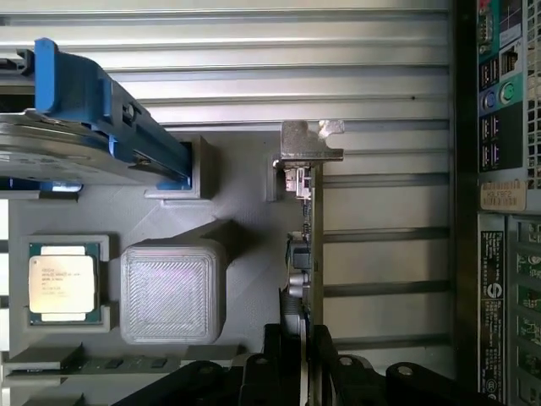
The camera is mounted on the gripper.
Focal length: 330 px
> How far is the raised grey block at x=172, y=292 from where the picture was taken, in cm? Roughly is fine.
9 cm
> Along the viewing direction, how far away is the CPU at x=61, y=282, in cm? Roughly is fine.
21 cm
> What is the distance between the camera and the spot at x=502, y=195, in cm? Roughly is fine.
19 cm
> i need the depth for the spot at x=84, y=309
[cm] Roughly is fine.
21 cm
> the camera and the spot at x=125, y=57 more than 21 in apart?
no
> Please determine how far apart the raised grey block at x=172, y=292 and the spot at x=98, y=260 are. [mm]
152 mm
